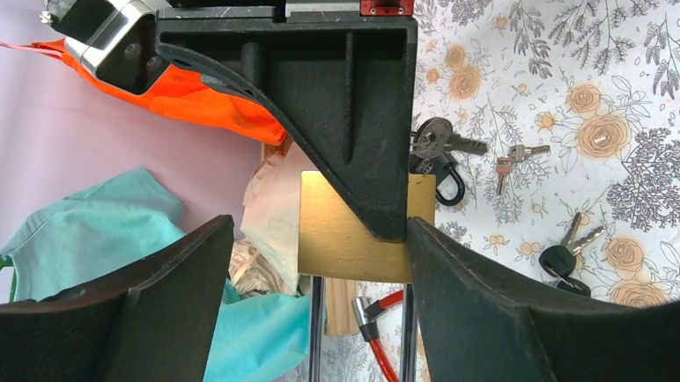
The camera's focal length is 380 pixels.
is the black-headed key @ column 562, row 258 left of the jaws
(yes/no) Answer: no
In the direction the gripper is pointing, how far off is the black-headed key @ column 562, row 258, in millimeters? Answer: 82 mm
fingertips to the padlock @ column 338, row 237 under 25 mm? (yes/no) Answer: yes
